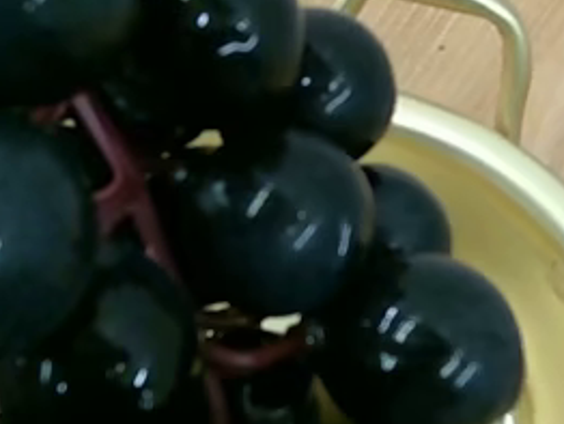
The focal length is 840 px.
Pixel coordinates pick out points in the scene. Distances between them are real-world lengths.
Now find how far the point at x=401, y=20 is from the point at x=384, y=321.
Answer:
about 218mm
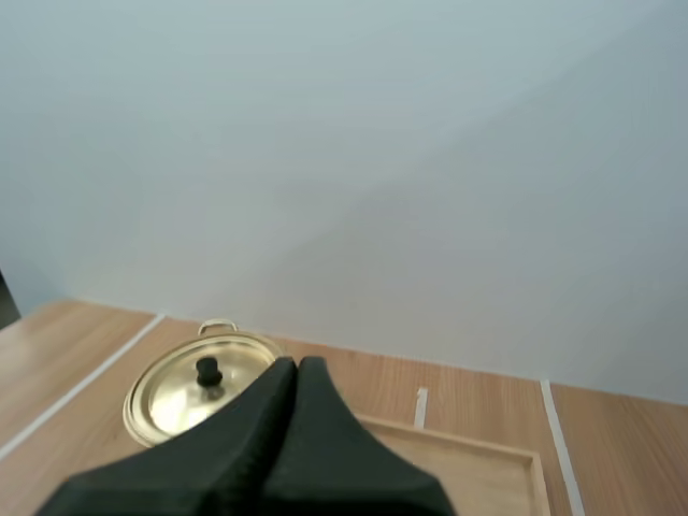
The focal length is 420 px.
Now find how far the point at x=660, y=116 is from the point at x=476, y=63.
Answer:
about 191mm
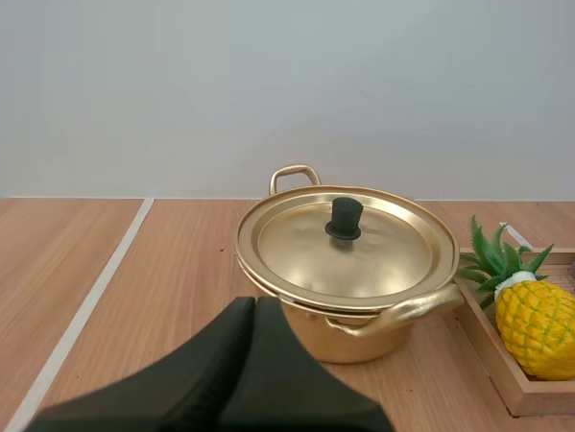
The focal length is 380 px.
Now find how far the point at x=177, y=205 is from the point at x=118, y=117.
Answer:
about 123mm
